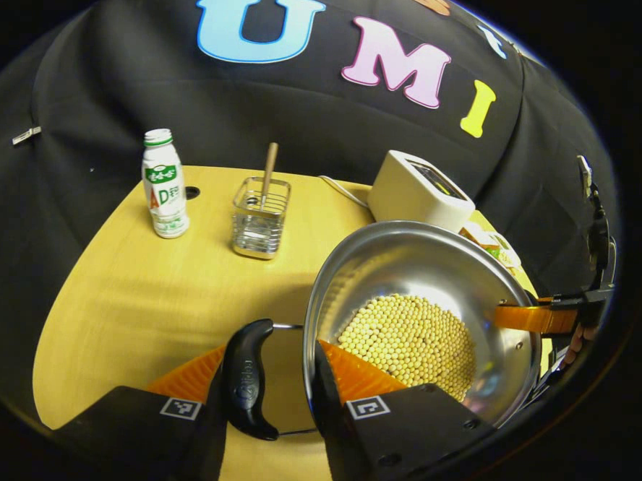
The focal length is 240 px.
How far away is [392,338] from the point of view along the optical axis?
0.640 ft

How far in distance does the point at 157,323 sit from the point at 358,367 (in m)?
0.250

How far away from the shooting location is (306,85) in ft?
1.649

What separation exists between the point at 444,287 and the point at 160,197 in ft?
1.314

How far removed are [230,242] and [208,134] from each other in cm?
41.7

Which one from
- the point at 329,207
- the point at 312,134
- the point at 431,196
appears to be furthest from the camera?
the point at 312,134

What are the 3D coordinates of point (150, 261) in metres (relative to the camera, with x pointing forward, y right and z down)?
(0.280, -0.251, 0.037)

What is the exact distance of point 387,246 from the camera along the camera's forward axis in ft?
0.707

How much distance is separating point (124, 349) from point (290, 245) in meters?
0.318

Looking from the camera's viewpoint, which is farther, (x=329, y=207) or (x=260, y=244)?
(x=329, y=207)

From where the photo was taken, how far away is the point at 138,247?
0.290 meters

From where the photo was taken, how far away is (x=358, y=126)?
2.099 feet

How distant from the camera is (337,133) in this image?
647mm

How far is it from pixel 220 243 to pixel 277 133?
439 mm

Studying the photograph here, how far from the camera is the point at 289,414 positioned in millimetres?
185

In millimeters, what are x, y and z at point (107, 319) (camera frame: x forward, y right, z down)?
(185, -263, 118)

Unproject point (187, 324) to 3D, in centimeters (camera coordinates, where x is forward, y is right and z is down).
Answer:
(23.5, -15.8, 11.9)

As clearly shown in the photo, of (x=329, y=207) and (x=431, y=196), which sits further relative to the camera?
(x=329, y=207)

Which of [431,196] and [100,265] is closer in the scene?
[100,265]

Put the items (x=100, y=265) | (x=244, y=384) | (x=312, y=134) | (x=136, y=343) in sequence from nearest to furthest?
1. (x=244, y=384)
2. (x=136, y=343)
3. (x=100, y=265)
4. (x=312, y=134)

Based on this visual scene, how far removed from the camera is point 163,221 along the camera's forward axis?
0.983 feet

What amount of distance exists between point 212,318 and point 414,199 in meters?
0.392

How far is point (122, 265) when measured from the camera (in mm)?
253
